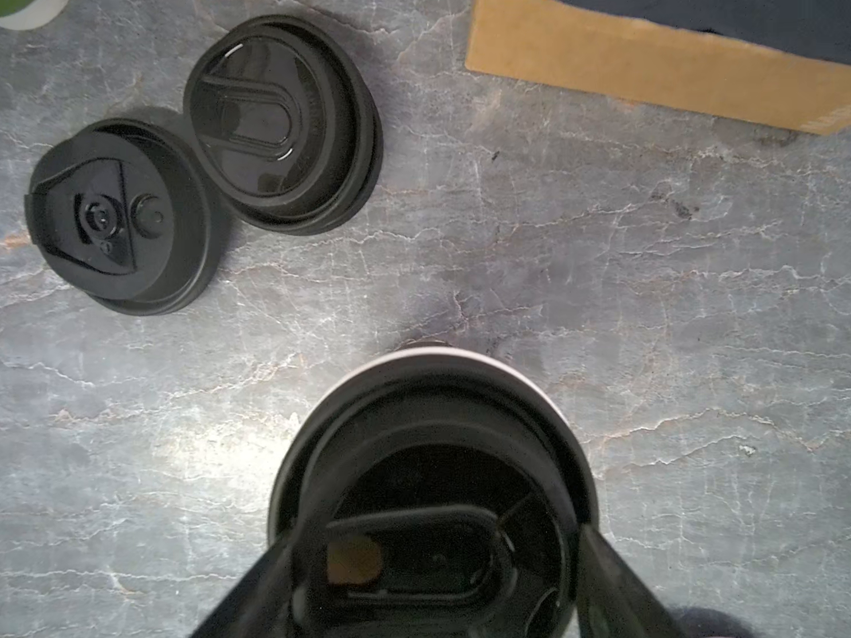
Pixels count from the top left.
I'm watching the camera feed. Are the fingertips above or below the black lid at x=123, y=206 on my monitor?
below
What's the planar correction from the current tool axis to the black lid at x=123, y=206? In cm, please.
14.2 cm left; 5.6 cm up
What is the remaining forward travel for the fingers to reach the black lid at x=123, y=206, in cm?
12.3 cm
